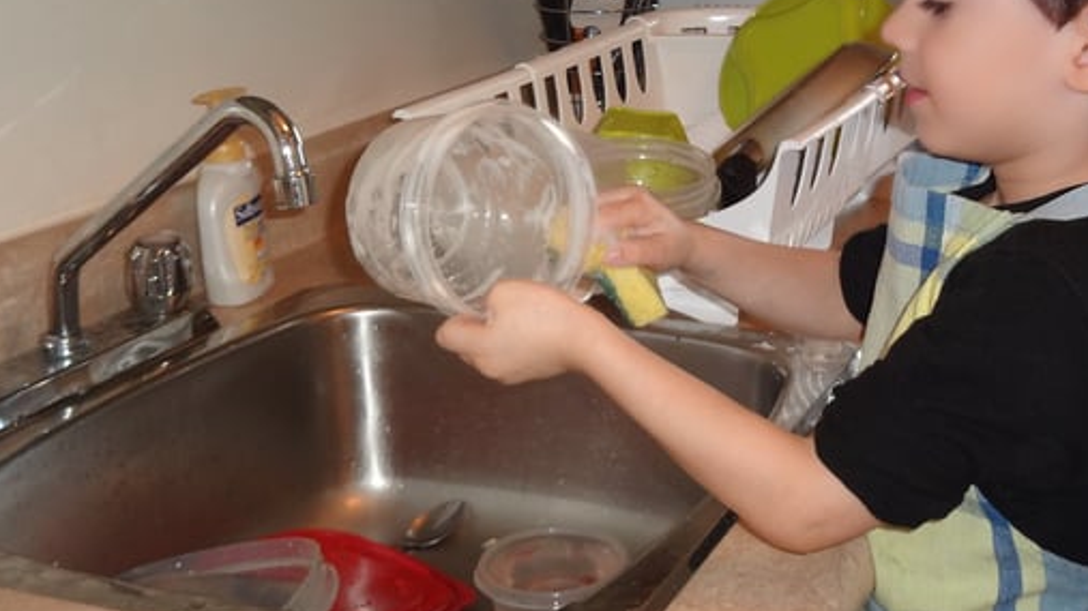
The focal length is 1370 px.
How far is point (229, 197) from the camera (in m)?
1.251
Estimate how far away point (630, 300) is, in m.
0.934
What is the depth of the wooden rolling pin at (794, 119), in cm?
142.9
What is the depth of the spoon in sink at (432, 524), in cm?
123.2
